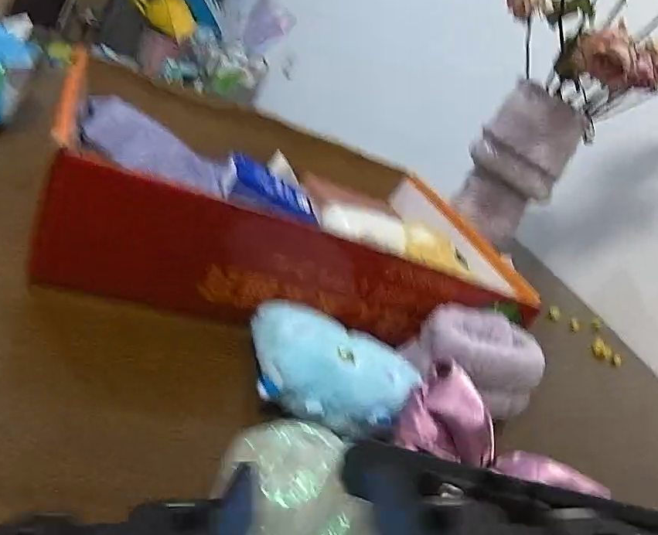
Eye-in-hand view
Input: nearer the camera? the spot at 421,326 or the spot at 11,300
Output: spot at 11,300
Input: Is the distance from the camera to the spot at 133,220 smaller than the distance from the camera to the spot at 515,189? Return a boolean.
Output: True
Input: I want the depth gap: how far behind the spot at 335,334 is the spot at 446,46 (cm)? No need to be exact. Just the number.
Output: 105
